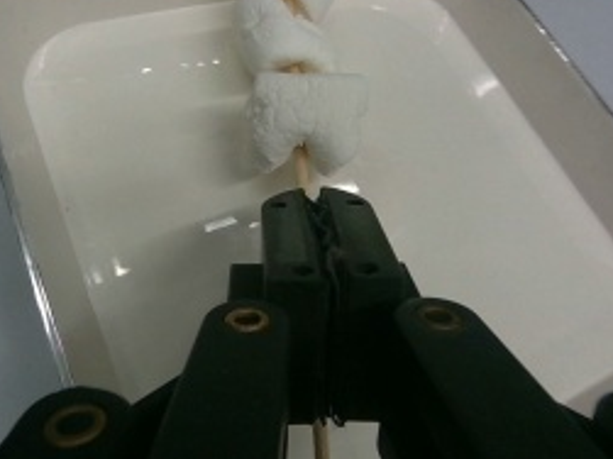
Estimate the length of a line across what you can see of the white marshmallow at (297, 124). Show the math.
True size ≈ 2.0 cm
Edges: (252, 124), (357, 124)
Apparent size = 357 − 252 = 105 px
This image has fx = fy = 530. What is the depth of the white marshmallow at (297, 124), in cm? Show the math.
Depth = focal length × true size / apparent size = 530 × 2.0 / 105 = 10.1 cm
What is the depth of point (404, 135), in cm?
14.9
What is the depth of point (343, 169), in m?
0.14
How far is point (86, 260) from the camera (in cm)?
11.5
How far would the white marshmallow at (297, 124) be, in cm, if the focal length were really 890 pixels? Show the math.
Depth = focal length × true size / apparent size = 890 × 2.0 / 105 = 17.0 cm
